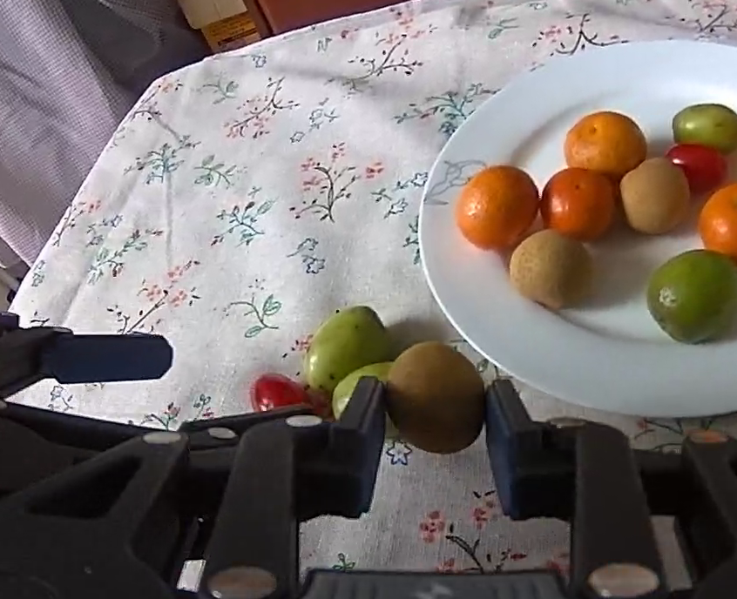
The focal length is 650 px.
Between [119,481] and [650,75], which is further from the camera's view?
[650,75]

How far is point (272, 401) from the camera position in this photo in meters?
0.24

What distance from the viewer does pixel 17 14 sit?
19.98 inches

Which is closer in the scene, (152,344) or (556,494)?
(556,494)

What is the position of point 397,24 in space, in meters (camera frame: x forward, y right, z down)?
(0.394, 0.017, -0.178)

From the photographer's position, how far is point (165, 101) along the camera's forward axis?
17.83 inches

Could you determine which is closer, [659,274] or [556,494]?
[556,494]

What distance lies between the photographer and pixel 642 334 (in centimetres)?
21.2

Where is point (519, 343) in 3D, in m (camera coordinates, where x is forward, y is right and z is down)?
(0.222, 0.052, 0.016)

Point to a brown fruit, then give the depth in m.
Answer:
(436,396), 0.138 m

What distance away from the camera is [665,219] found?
0.734 ft

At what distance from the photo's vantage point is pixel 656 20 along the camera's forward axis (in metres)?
0.32

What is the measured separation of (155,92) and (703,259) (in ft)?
1.37

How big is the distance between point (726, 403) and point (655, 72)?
0.18 metres

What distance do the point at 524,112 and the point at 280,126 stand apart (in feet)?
0.53

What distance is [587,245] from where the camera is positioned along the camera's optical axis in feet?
0.80

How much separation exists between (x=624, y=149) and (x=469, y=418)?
151 mm

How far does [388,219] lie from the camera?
11.77 inches
